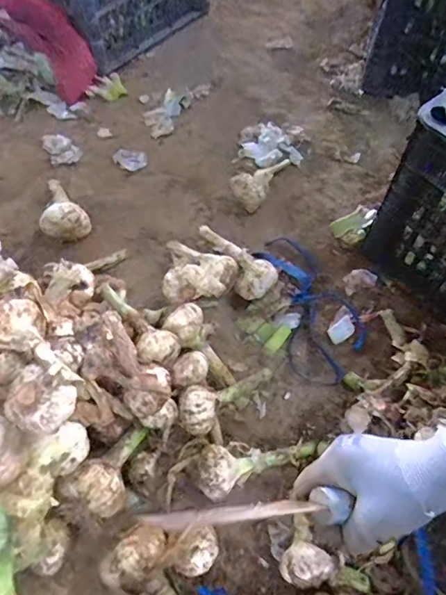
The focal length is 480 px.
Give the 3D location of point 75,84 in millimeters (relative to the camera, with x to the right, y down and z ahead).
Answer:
(-247, -356, 795)

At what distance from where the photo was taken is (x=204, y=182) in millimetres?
714

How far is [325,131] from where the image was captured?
77.7cm

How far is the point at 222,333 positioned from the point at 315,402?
13.4cm

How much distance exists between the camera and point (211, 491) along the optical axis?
461 mm

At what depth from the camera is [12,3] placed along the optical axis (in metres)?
0.727

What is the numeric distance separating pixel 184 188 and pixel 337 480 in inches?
19.34

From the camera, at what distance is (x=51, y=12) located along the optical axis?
732 millimetres

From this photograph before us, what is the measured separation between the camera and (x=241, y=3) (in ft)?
3.174

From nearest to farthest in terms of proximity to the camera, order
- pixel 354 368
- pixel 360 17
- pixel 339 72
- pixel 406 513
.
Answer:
pixel 406 513, pixel 354 368, pixel 339 72, pixel 360 17

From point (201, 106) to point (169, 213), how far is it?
22.0cm

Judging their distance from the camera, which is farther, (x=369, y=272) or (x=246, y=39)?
(x=246, y=39)

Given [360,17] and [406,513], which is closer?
[406,513]

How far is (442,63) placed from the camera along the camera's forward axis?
0.747 metres

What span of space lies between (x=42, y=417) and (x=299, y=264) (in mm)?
383

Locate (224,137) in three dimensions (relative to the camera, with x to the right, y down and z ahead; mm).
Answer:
(3, -253, 754)

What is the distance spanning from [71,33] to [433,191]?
0.609 meters

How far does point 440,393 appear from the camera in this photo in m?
0.508

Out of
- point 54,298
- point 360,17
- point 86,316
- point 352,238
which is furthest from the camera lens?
point 360,17

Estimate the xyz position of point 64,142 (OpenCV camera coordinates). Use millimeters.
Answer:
(-241, -236, 726)

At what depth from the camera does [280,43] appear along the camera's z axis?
871 millimetres

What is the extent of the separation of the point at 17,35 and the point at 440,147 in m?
0.672

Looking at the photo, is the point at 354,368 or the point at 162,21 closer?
the point at 354,368
